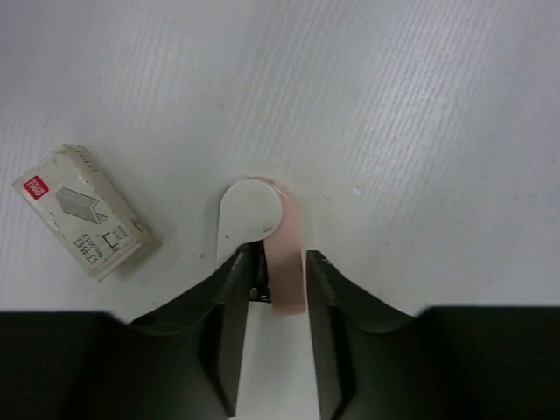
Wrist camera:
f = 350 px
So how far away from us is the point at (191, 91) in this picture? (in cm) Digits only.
15.7
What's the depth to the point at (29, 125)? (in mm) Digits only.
160
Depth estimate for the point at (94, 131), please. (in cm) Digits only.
16.0
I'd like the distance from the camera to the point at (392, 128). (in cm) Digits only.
16.0
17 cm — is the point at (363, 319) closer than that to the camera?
yes
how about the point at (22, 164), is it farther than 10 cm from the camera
yes
